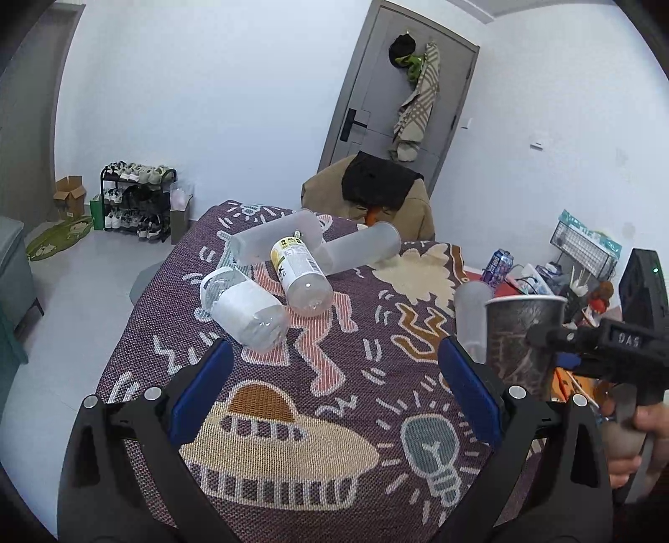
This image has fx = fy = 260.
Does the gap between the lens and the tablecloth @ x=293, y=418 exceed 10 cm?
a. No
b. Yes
b
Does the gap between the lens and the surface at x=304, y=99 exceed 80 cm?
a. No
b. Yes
b
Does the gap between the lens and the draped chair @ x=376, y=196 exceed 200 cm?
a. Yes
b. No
b
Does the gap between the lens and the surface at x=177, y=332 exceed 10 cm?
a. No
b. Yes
b
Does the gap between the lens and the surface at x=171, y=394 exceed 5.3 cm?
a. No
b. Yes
b
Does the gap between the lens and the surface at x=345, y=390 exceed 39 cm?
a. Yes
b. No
b
